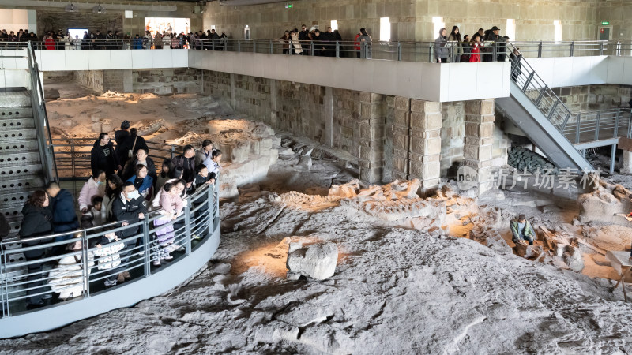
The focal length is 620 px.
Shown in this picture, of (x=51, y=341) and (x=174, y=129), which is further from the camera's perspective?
(x=174, y=129)

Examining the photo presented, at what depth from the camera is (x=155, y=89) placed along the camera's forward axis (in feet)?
103

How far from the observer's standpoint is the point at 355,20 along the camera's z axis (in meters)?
19.8

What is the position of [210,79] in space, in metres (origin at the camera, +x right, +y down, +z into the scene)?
(-5.32, -4.96, 31.16)

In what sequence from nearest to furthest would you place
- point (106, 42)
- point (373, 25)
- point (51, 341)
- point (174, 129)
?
point (51, 341), point (373, 25), point (174, 129), point (106, 42)

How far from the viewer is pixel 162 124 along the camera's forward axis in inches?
899

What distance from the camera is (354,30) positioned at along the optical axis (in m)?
19.9

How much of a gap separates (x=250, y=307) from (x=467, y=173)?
34.4ft

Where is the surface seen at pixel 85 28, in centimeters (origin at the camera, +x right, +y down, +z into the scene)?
(-1232, -796, 3303)

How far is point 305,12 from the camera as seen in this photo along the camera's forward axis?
22516 mm

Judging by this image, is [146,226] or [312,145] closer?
[146,226]

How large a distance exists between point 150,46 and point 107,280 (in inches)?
832

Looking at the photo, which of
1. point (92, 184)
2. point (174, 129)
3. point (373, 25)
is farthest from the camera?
point (174, 129)

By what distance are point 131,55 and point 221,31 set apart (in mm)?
6355

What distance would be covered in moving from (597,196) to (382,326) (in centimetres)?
1021

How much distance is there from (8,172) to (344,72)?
9634 mm

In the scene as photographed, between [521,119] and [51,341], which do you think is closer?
[51,341]

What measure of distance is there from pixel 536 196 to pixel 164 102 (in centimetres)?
1647

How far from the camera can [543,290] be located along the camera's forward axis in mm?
8969

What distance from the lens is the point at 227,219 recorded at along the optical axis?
12.1 m

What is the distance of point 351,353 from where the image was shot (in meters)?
7.14

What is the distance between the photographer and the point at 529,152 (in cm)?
2061

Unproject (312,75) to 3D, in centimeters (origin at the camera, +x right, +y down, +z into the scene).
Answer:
(-11, -309, 1862)
